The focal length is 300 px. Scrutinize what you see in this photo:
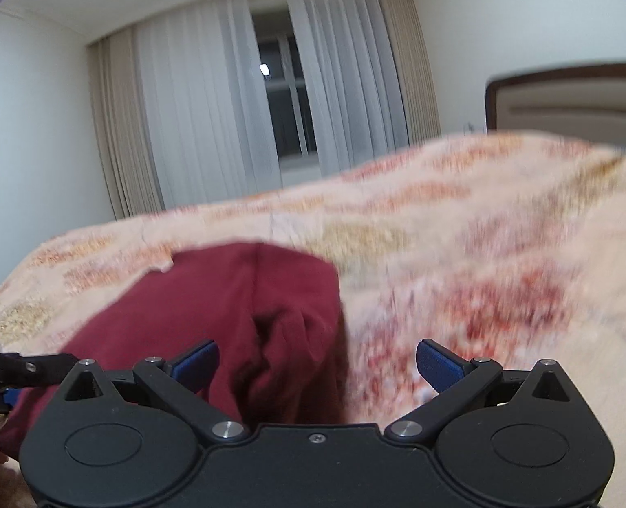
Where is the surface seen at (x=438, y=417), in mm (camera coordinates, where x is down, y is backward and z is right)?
(37, -58, 29)

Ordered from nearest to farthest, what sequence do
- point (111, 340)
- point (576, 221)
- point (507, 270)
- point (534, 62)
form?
point (111, 340), point (507, 270), point (576, 221), point (534, 62)

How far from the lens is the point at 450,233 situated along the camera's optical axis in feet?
1.17

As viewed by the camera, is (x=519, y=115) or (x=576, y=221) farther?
(x=519, y=115)

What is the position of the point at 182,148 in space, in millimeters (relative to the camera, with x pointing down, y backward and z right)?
(-955, -2460, -1169)

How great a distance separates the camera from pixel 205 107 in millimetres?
2372

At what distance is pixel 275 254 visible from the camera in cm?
26.3

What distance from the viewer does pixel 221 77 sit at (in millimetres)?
2306

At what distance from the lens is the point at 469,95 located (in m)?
1.94

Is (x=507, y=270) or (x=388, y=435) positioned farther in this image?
(x=507, y=270)

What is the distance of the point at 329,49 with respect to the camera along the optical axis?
91.56 inches

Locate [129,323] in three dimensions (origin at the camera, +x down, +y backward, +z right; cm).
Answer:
(5.6, -21.6, -15.3)

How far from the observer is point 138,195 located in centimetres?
247.0

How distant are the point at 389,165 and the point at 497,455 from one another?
32.07 inches

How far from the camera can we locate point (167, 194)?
2.56 metres

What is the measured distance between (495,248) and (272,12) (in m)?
3.12

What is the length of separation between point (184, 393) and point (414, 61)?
3126mm

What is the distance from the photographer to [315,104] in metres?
2.48

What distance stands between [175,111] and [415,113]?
2199 mm

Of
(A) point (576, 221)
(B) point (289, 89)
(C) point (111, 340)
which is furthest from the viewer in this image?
(B) point (289, 89)

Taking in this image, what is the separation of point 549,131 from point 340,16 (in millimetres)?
2172

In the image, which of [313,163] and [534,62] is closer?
[534,62]

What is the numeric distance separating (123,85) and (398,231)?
300.4 centimetres
